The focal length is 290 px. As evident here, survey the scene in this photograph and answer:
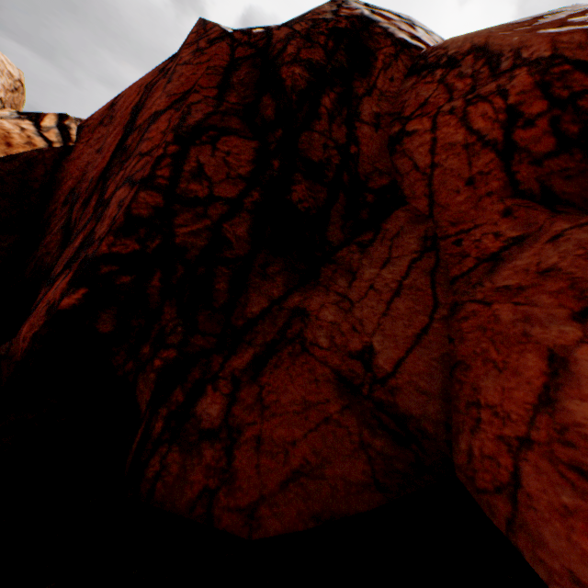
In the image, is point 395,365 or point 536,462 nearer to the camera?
point 536,462

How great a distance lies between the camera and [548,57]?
181 inches

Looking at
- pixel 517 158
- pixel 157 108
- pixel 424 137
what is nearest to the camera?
pixel 517 158

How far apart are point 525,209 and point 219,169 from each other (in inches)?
200

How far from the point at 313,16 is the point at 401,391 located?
9.07 metres

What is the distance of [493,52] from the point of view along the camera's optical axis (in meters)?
5.34

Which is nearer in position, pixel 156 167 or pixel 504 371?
pixel 504 371

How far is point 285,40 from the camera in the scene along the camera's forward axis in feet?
22.2

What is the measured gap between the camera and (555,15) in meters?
5.86

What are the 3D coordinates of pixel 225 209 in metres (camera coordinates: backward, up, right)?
(-5.24, 1.52, -1.22)

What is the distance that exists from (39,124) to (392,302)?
40.7 metres

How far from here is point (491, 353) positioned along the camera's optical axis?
3.70 metres

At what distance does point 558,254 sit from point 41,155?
13.6 metres

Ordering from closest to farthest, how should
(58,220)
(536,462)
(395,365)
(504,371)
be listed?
(536,462), (504,371), (395,365), (58,220)

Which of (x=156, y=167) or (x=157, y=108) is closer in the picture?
(x=156, y=167)

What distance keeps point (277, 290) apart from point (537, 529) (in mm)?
4171

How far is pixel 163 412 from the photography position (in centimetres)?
403

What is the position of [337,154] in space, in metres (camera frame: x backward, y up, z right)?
(-6.04, 2.86, 0.90)

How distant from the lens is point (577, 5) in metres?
6.14

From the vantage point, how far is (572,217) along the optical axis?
13.2 ft

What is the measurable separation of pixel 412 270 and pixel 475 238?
1.08 metres

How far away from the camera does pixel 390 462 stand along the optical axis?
356cm

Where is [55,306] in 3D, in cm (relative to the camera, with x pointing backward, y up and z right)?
(-480, -20, -389)
